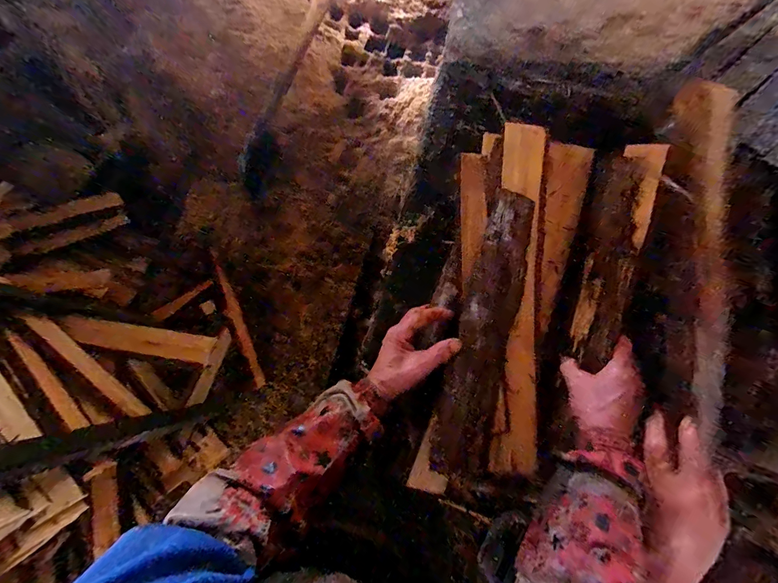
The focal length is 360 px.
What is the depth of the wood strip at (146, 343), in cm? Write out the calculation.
Opposite edges: (60, 326), (212, 352)
True span ≈ 44.5 cm
Span in pixels = sqrt((212 - 60)^2 + (352 - 326)^2) = 154 px
Depth = focal length * true span / span in pixels = 360 * 44.5 / 154 = 104.0 cm
